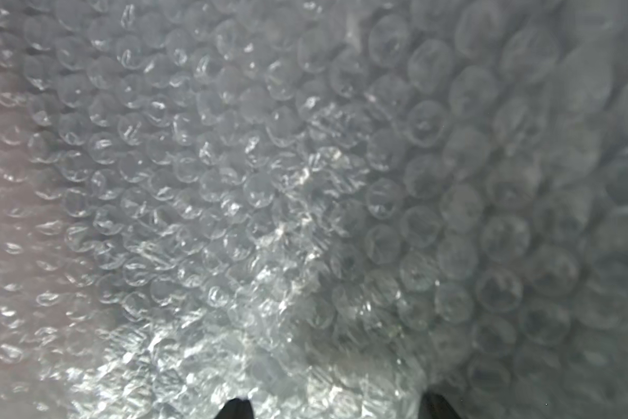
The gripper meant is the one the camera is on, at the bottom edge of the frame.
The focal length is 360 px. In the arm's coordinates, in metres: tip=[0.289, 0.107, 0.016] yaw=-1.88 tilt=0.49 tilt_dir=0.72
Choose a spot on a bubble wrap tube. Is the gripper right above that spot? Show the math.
Bubble wrap tube: at (316, 154)
Going straight down, the gripper lands at: (346, 404)
Offset right in the picture ≈ -0.008 m
Offset up in the picture ≈ 0.064 m
Picture right, in the arm's axes = (cos(yaw), sin(yaw)) = (cos(-1.88), sin(-1.88)) = (-0.304, -0.953)
Picture up, in the arm's axes = (-sin(yaw), cos(yaw)) = (0.953, -0.304)
Move = offset right · picture right + offset up · picture up = -0.008 · (-0.304, -0.953) + 0.064 · (0.953, -0.304) = (0.063, -0.012) m
Goal = tip + move = (0.289, 0.107) + (0.063, -0.012) = (0.352, 0.095) m
Length of the move = √(0.063² + (-0.012)²) = 0.064 m
Lined up (within 0.02 m)? 0.064 ≥ 0.02, so no
